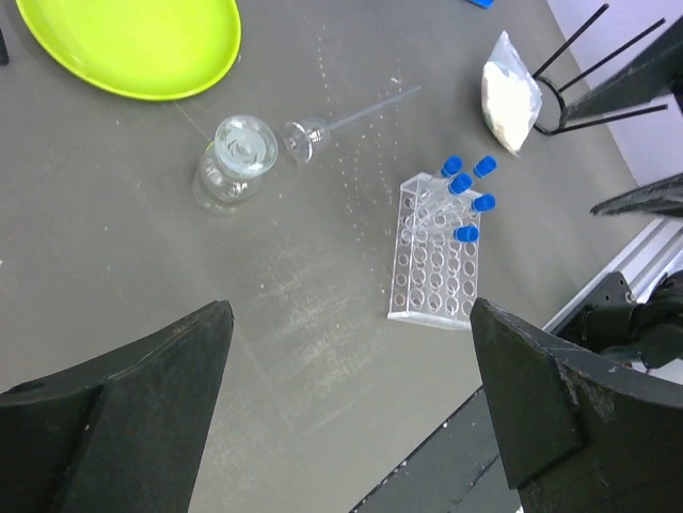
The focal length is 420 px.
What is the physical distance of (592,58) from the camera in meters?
0.60

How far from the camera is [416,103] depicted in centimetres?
43.9

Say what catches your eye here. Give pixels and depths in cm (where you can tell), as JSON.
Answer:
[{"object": "tiny clear cup", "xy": [236, 159]}, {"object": "white-filled packet", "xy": [507, 100], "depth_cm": 45.0}]

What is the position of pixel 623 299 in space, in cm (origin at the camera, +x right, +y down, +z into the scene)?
(34.9, 5.4, 52.1)

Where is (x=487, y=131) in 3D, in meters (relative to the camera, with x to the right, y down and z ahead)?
(0.162, -0.144, 0.480)

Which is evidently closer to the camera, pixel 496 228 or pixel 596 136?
pixel 496 228

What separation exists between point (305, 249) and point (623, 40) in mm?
576

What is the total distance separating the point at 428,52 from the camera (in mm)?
460

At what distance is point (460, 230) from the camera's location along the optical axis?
0.32m

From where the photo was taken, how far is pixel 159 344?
0.10 m

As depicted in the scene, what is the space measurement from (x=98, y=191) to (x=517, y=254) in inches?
16.03

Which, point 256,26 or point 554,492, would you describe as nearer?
point 554,492

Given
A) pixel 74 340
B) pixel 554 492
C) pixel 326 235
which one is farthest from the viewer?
pixel 326 235

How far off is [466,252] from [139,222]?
0.915 feet

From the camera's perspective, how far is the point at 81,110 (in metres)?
0.30

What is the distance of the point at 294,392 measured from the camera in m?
0.33

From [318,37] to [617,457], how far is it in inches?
16.45

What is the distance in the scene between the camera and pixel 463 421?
1.287ft
